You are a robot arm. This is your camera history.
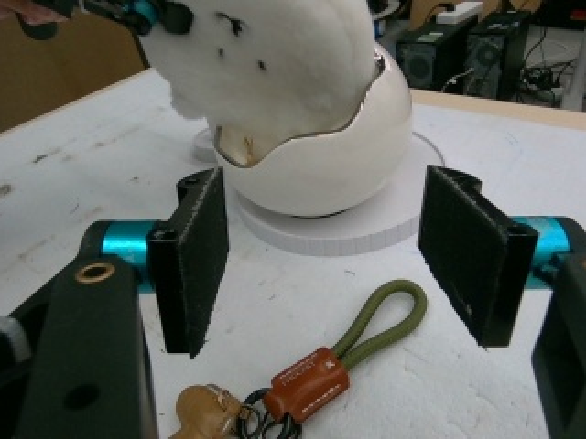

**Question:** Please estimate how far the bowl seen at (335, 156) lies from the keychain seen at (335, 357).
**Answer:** about 105 millimetres

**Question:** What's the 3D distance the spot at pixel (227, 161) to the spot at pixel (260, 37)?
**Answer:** about 74 millimetres

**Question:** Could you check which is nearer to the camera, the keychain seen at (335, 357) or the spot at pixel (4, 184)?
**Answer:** the keychain seen at (335, 357)

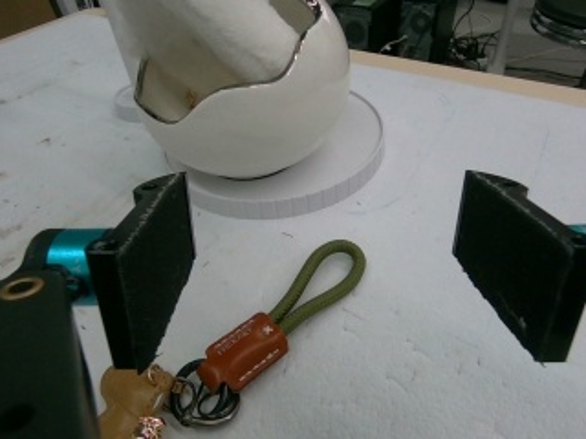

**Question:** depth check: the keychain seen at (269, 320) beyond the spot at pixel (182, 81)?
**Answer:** no

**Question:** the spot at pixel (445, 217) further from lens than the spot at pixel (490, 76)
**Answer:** no

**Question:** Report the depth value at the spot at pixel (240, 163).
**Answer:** about 228 millimetres

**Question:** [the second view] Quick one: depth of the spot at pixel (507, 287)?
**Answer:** about 88 millimetres

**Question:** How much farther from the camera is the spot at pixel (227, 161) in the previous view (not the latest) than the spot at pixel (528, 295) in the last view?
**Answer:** 164 millimetres

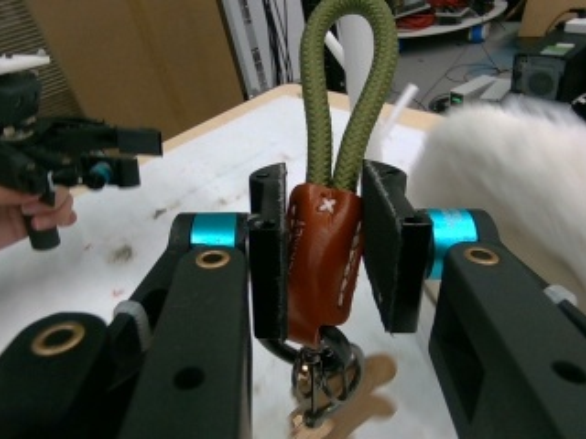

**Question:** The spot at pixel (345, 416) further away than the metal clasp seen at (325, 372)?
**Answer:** yes

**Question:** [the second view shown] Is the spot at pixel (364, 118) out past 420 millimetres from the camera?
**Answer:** no

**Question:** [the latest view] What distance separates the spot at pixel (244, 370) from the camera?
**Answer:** about 53 millimetres

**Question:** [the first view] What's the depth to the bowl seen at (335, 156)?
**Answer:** about 219 millimetres

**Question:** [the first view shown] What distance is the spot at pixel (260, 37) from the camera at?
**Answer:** about 209 millimetres

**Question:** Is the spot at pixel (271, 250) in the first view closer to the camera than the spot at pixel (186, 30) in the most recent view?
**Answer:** yes

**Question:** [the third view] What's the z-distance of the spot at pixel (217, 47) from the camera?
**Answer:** about 1818 millimetres

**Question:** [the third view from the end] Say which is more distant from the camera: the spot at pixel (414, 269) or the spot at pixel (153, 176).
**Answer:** the spot at pixel (153, 176)

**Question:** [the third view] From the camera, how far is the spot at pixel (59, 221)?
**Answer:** about 350 millimetres

